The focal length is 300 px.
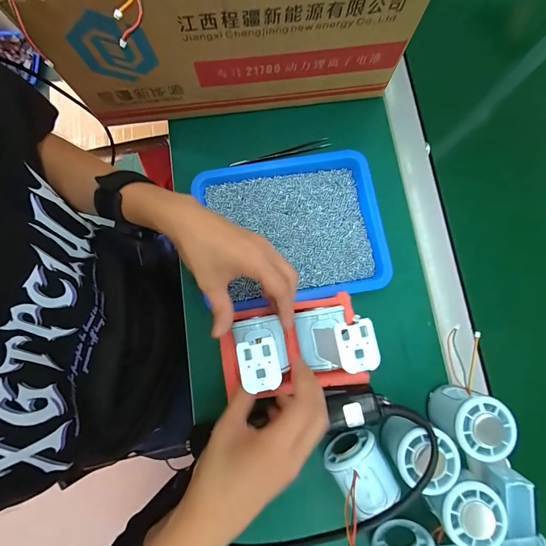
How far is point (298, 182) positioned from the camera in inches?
14.73

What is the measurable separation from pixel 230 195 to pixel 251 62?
0.145m

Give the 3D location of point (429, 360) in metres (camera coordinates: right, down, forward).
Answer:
(0.188, 0.103, 0.367)

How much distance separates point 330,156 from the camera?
362mm

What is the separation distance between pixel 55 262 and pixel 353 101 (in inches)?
15.84

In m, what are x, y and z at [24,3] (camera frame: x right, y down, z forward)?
(-0.198, -0.215, 0.231)

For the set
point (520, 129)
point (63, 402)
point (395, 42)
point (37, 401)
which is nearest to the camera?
point (37, 401)

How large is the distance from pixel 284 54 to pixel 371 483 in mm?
436

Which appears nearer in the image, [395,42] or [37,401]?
[37,401]

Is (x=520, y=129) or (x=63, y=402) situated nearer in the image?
(x=63, y=402)

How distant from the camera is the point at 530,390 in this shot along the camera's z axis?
0.761 m

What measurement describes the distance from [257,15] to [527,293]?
837 mm

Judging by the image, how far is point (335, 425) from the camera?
30.2 cm

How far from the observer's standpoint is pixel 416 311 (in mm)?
387

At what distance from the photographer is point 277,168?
1.205 feet

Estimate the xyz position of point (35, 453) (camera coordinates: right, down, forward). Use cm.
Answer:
(-18.3, 13.8, 24.1)

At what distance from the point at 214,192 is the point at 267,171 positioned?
0.231ft

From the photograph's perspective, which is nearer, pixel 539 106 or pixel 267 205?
pixel 267 205

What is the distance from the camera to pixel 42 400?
0.256 meters

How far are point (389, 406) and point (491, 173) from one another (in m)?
0.901

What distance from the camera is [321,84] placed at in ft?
1.175

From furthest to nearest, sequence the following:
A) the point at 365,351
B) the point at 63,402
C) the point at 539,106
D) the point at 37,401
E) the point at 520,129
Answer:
1. the point at 520,129
2. the point at 539,106
3. the point at 63,402
4. the point at 37,401
5. the point at 365,351

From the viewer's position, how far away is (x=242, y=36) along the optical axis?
0.281m
